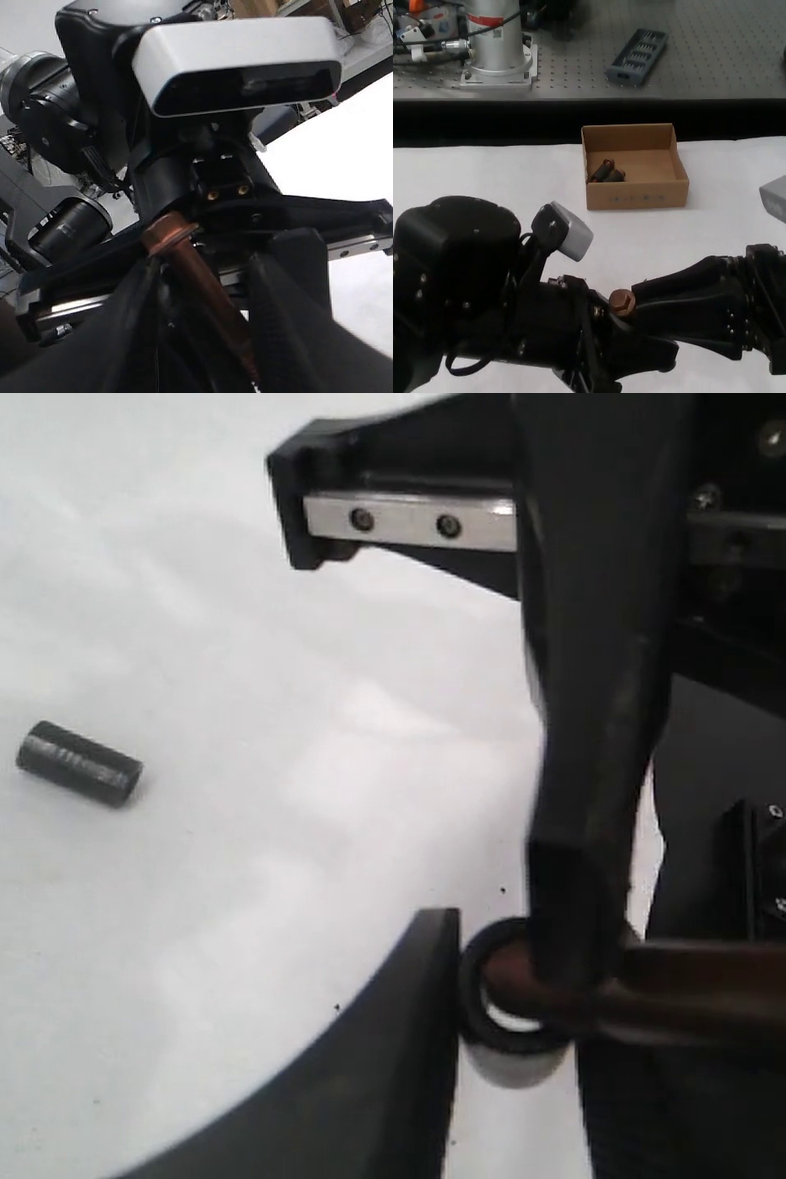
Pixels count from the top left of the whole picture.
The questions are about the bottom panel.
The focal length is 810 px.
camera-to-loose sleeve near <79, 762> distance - 25 centimeters
